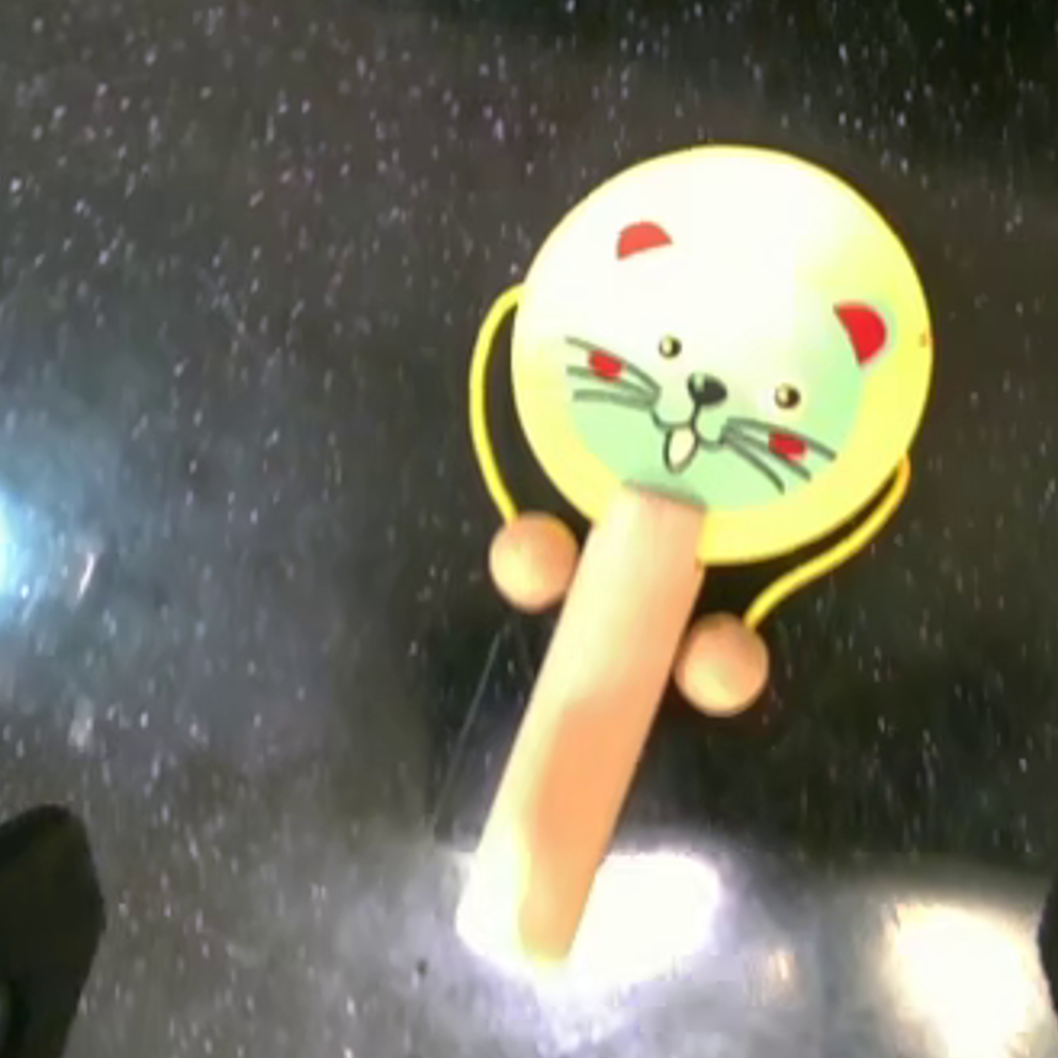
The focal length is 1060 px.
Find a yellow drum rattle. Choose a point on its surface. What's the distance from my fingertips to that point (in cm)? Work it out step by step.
Where the fingertips would meet: at (586, 838), depth ≈ 9.9 cm
Yellow drum rattle: at (721, 339), depth ≈ 12.3 cm
Ahead = object depth − fingertip depth = 12.3 − 9.9 = 2.4 cm
Right of the fingertips ≈ 1.6 cm
Down from the fingertips ≈ -5.1 cm
Total distance = √(ahead² + right² + down²) = √(2.4² + 1.6² + (-5.1)²) = 5.9 cm
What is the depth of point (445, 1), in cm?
13.8
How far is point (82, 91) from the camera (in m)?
0.147
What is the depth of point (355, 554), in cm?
14.3
